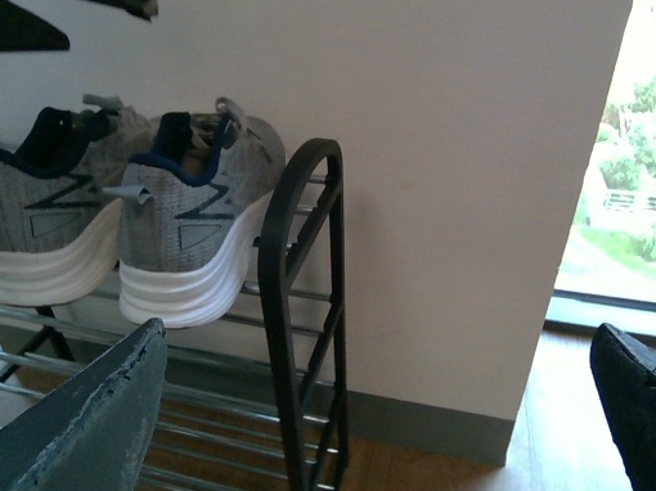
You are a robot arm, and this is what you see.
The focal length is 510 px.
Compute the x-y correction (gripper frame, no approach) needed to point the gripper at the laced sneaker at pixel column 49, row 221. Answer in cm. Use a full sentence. Aligning the claw with the laced sneaker at pixel column 49, row 221 in the tool frame takes 20.1cm left and 10.1cm down.
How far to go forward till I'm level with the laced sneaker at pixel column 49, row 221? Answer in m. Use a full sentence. The forward offset of the laced sneaker at pixel column 49, row 221 from the gripper's fingertips along the gripper's axis is 0.218m.
